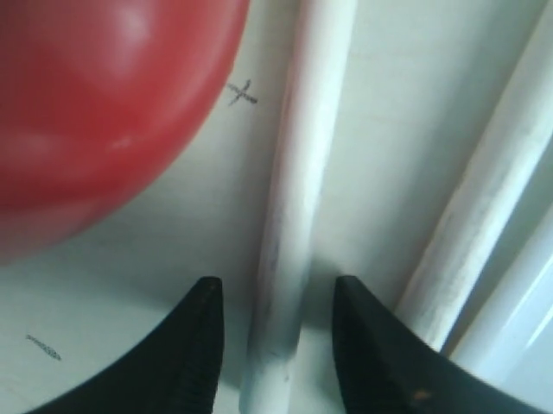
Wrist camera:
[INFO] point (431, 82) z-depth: 11.2 cm
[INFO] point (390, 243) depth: 12.0 cm
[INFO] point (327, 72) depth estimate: 11.2 cm
